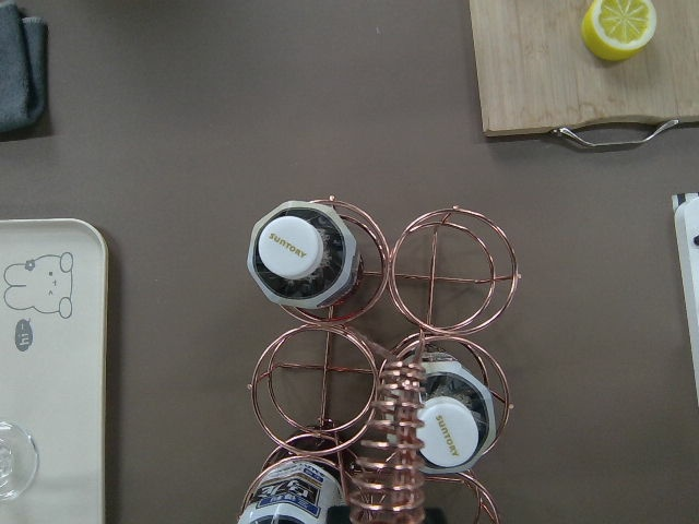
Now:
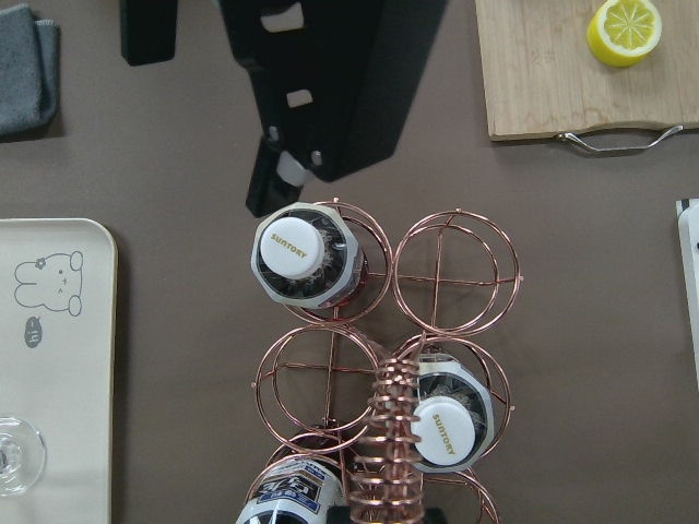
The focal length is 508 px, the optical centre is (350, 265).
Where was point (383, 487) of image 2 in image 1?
[384, 493]
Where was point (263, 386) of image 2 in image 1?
[260, 388]
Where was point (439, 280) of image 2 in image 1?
[435, 277]
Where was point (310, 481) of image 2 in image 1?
[309, 484]
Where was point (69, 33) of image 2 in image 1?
[56, 31]
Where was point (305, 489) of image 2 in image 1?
[304, 492]
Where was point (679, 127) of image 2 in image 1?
[675, 121]
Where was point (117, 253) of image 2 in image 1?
[108, 254]
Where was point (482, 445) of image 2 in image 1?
[483, 445]
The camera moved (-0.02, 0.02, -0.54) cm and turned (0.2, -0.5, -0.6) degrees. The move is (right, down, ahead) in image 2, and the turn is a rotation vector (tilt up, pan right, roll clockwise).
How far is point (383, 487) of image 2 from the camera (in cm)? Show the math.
In image 1: (384, 493)
Lens distortion: small
Without the rotation = (384, 493) rotated by (-0.2, 0.5, 0.6) degrees = (386, 496)
Disparity in y = 496 - 487 = 9 px, too small to triangulate
Estimated depth ≈ 15.9 cm
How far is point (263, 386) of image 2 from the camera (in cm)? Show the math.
In image 1: (260, 388)
Lens distortion: small
Without the rotation = (260, 388) rotated by (-0.2, 0.5, 0.6) degrees = (263, 389)
Disparity in y = 389 - 386 = 3 px, too small to triangulate
Estimated depth ≈ 45.8 cm
